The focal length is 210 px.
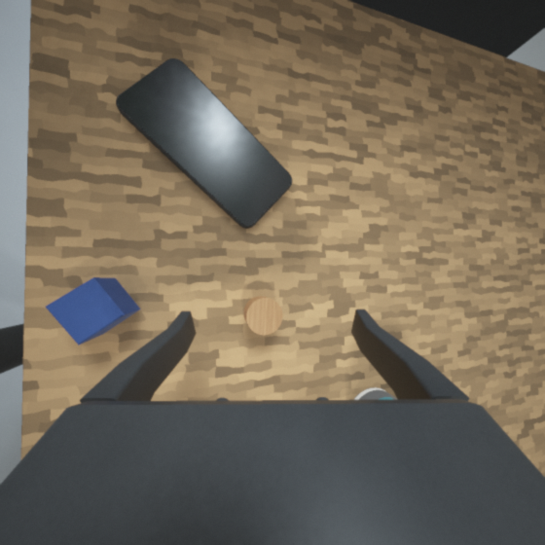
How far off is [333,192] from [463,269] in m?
0.212

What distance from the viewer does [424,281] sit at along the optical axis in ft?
0.850

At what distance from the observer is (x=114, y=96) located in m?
0.181

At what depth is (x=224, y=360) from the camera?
0.195 meters

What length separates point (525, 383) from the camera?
0.297 metres

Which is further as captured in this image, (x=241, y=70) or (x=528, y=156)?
(x=528, y=156)

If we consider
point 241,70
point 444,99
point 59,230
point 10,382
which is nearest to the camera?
point 59,230

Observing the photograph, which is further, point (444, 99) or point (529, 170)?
point (529, 170)

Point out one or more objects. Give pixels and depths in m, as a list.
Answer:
- phone (205, 141): 0.191 m
- cube (92, 308): 0.143 m
- cylinder (263, 314): 0.183 m

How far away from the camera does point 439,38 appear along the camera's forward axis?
0.284 m

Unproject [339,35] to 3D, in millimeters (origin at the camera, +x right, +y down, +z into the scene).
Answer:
(79, -280, 243)

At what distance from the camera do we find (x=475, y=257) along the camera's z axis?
28.3cm

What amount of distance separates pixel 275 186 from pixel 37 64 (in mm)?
216

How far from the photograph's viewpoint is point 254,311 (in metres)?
0.181

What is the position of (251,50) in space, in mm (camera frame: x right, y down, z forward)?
(-22, -233, 215)

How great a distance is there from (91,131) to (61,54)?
0.221 feet

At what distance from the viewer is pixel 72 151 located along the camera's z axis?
0.563 ft

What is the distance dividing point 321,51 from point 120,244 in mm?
303
